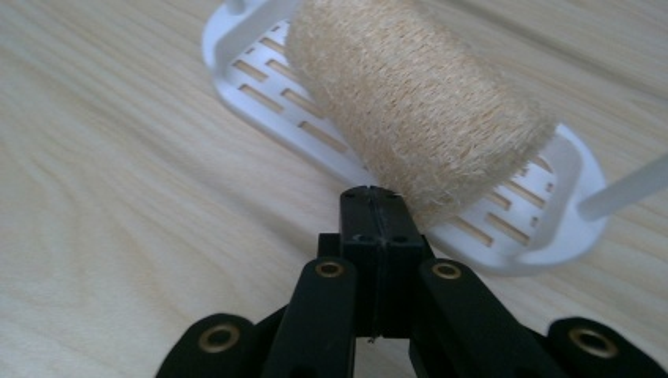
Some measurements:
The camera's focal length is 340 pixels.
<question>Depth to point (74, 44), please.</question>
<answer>Point (74, 44) is at a depth of 0.150 meters.</answer>
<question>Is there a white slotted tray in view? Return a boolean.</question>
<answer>True</answer>
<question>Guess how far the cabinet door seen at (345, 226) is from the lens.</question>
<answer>I don't see any cabinet door in this image.</answer>
